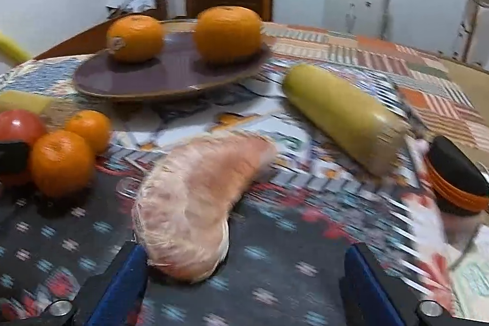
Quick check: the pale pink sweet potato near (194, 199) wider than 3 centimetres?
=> yes
